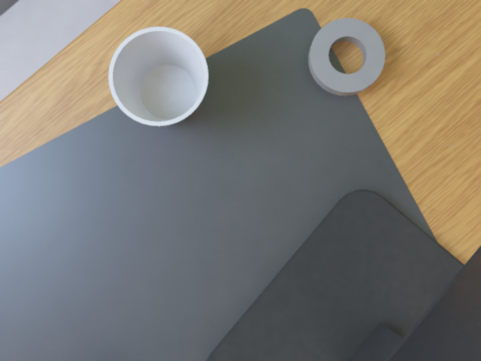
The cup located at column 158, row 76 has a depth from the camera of 28.0 inches.
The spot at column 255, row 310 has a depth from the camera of 27.3 inches.
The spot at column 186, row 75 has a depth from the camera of 28.0 inches.
